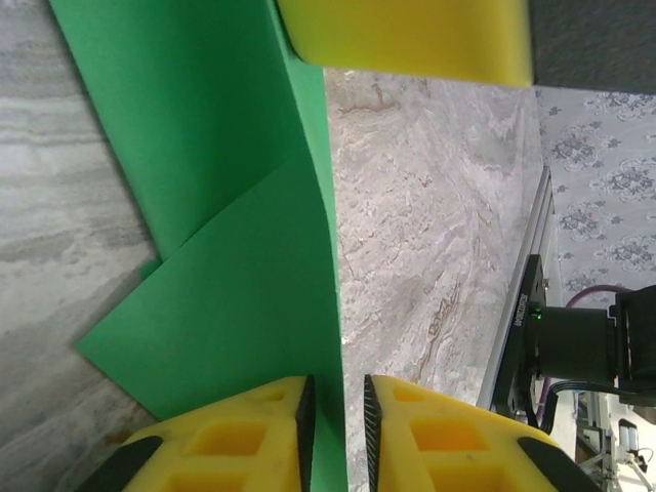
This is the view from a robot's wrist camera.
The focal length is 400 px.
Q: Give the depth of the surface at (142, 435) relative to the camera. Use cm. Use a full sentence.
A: Along the camera's viewing axis, the surface at (142, 435) is 6.4 centimetres out.
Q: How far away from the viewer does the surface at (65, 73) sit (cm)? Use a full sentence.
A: The surface at (65, 73) is at a depth of 6.5 centimetres.
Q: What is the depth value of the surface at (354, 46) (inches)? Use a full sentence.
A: From where the picture was taken, the surface at (354, 46) is about 2.4 inches away.
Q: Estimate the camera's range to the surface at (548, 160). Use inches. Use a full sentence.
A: The z-distance from the camera to the surface at (548, 160) is 22.3 inches.
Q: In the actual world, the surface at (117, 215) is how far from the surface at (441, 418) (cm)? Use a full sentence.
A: The segment joining the surface at (117, 215) and the surface at (441, 418) has a length of 6.7 centimetres.
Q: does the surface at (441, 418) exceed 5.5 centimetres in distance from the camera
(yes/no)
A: yes
